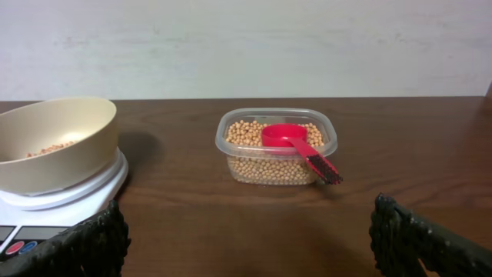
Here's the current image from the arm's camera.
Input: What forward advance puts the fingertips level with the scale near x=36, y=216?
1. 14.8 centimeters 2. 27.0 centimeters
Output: 1
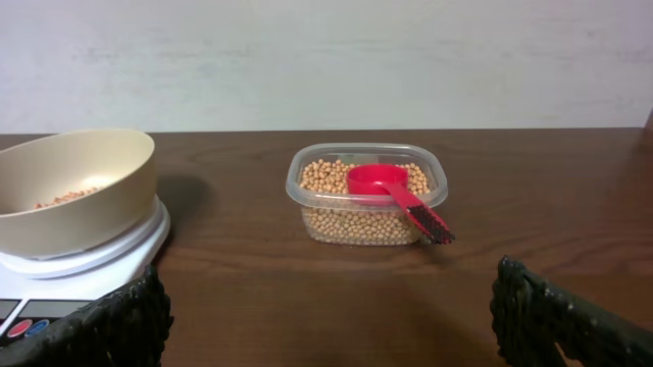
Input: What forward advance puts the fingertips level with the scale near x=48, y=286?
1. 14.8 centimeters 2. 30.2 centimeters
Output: 1
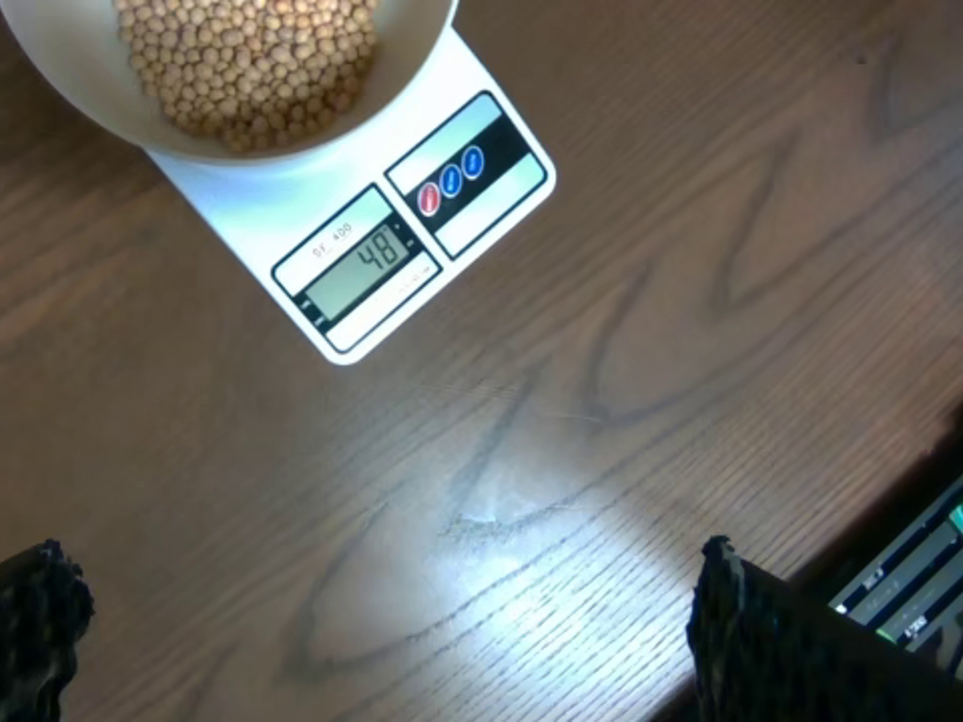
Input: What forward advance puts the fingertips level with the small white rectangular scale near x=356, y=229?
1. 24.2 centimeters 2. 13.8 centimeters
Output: 1
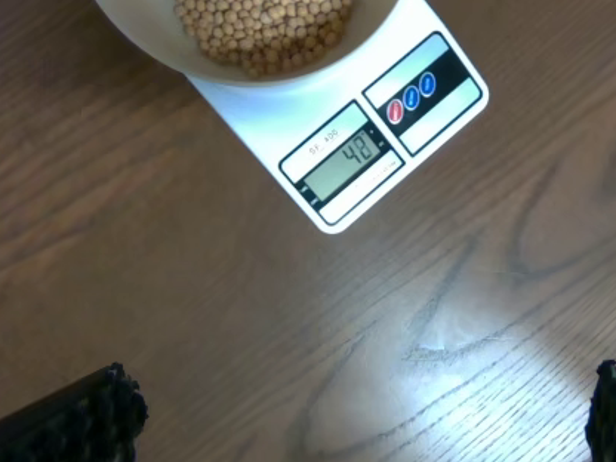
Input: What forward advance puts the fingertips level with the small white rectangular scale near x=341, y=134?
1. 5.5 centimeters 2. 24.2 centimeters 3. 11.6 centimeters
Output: 2
